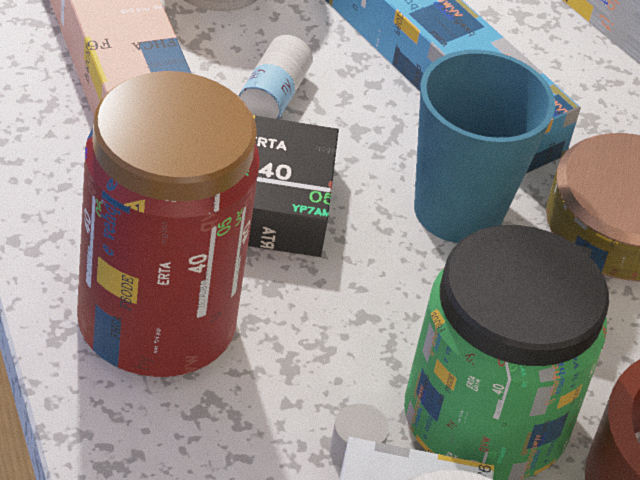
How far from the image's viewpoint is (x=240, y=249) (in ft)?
2.86

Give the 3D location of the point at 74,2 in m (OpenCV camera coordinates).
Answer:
(-0.136, -0.131, 1.041)

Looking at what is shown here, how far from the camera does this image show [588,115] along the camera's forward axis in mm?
1086

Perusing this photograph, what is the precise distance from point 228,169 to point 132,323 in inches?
3.99

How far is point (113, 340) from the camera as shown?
89.5 cm

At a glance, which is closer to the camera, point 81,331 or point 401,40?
point 81,331

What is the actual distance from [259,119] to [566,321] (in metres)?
0.24

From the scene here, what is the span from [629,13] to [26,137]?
36.3cm

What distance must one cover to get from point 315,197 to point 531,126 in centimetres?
11.9

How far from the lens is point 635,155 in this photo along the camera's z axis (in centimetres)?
101.5

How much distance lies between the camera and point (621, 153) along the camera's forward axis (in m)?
1.01

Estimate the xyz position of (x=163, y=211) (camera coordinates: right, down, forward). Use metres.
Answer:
(-0.069, -0.013, 0.826)

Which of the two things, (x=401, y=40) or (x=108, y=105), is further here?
(x=401, y=40)

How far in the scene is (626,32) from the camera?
112.1 centimetres

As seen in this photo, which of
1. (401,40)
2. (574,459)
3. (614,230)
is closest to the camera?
(574,459)

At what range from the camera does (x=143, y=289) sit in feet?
2.83

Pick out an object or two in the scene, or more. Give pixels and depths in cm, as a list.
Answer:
- cup [467,163]: 94.9 cm
- jar [165,222]: 82.9 cm

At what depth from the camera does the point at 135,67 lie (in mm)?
1010
